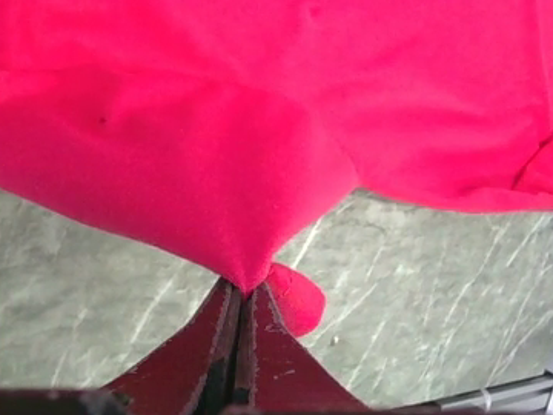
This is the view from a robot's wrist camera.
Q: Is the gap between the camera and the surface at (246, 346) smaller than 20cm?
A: yep
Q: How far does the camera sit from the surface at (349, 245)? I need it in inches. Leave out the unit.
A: 16.9
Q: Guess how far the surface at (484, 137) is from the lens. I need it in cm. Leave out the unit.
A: 48.4
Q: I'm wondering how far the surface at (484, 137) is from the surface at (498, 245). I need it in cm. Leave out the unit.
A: 13.7
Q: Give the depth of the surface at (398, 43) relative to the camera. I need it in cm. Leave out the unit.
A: 39.5
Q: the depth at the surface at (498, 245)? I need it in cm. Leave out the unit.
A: 57.5
